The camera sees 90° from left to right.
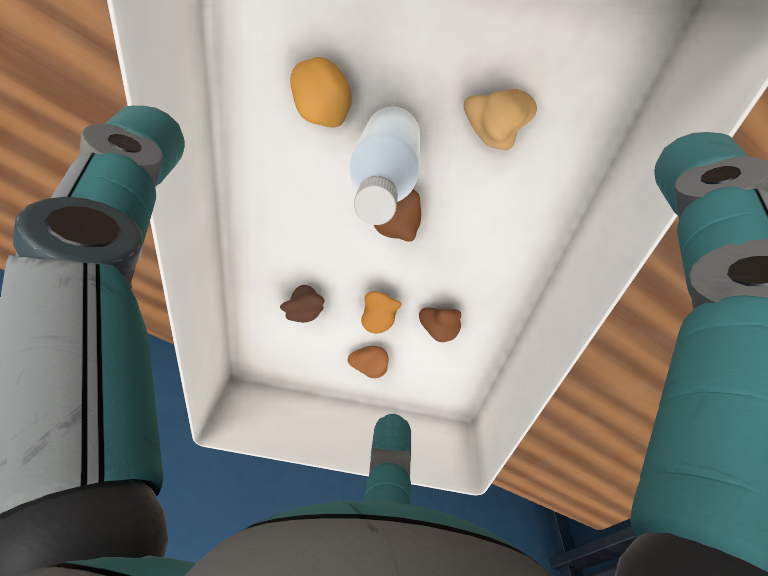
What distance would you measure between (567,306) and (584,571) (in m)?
1.815

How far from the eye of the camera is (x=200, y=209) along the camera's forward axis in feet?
1.367

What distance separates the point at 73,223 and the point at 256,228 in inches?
16.06

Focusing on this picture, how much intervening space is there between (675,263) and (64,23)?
696 millimetres

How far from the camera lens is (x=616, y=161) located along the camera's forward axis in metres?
0.384

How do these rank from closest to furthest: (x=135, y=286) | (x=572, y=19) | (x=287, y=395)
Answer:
(x=572, y=19) < (x=135, y=286) < (x=287, y=395)

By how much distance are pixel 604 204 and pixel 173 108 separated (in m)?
0.414

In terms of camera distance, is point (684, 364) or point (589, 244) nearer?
point (684, 364)

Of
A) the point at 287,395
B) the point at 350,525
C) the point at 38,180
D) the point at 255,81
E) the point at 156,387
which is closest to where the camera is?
the point at 350,525

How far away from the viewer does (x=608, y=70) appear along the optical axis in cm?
34.9

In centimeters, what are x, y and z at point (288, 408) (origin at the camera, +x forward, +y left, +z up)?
(61.3, 15.2, -19.2)

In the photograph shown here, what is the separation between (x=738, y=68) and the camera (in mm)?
262

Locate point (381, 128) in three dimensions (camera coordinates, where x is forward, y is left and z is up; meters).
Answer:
(0.306, 0.002, 0.127)

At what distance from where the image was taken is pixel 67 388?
60 millimetres

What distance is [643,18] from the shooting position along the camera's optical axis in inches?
12.81

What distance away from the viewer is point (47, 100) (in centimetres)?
41.1

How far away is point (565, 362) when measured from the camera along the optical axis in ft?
1.324

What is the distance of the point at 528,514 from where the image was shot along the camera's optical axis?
1817mm

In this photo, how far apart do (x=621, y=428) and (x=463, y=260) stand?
43.5 centimetres

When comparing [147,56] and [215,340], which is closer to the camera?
[147,56]

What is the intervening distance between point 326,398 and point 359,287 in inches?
9.17

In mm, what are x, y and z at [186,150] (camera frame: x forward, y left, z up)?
(366, 187, 130)

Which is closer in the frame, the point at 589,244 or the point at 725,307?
the point at 725,307
